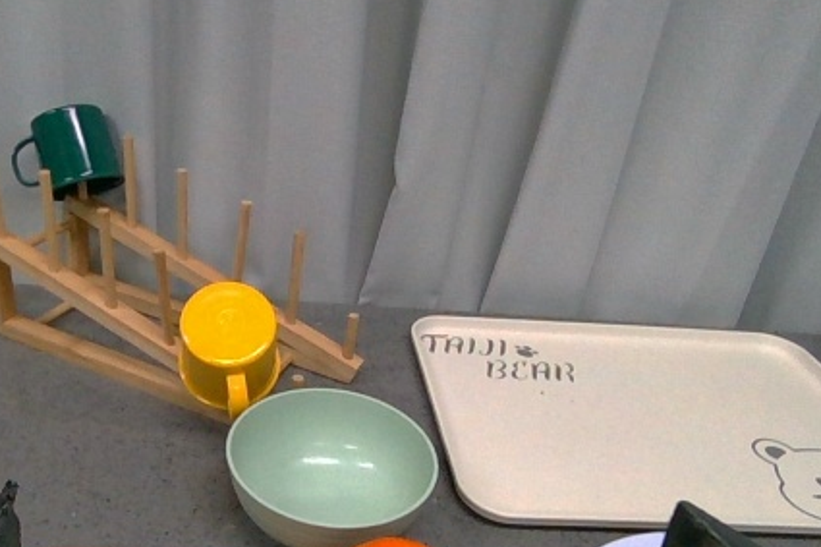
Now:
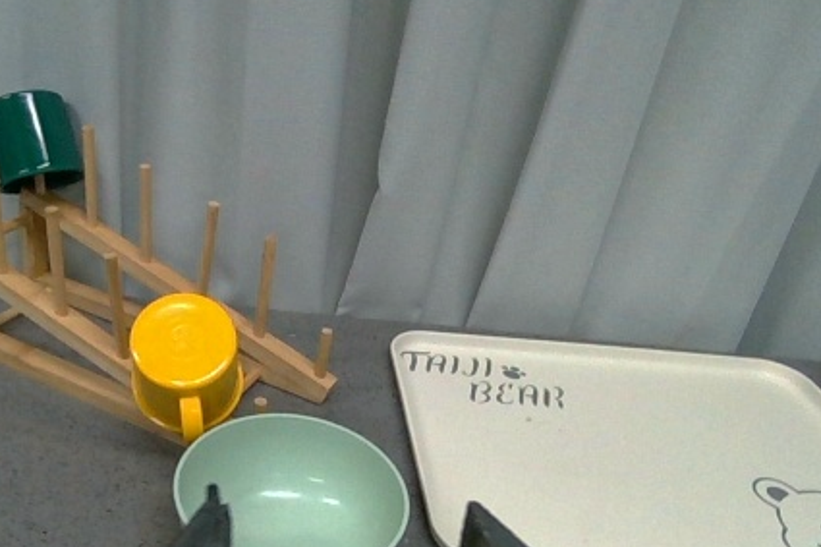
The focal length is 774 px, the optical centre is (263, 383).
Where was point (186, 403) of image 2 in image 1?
[232, 379]
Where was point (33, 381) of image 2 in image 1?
[84, 371]
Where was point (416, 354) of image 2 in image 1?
[435, 337]
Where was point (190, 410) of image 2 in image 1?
[235, 387]
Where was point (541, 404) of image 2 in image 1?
[554, 379]
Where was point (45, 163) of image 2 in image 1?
[88, 171]
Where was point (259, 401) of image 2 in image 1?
[297, 378]
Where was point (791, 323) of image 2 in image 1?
[786, 300]
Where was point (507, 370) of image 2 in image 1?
[520, 349]
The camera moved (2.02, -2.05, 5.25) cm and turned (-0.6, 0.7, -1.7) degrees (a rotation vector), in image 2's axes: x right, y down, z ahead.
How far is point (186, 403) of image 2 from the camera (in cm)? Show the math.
In image 1: (232, 379)
Lens distortion: small
Without the rotation = (232, 379) rotated by (0.6, -0.7, 1.7) degrees = (223, 370)
Parallax in x = 223 − 186 = 37 px
Pixels from centre = 223 − 263 = -40 px
Depth = (focal length × move right − pixels from centre × move ahead) / parallax = (774 × 2.02 − (-40) × 5.25) / 37 = (1563.48 − (-210)) / 37 = 1773.48 / 37 = 47.9 cm
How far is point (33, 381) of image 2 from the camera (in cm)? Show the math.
In image 1: (84, 371)
Lens distortion: small
Without the rotation = (84, 371) rotated by (0.6, -0.7, 1.7) degrees = (75, 357)
Parallax in x = 75 − 33 = 42 px
Pixels from centre = 75 − 263 = -188 px
Depth = (focal length × move right − pixels from centre × move ahead) / parallax = (774 × 2.02 − (-188) × 5.25) / 42 = (1563.48 − (-987)) / 42 = 2550.48 / 42 = 60.7 cm
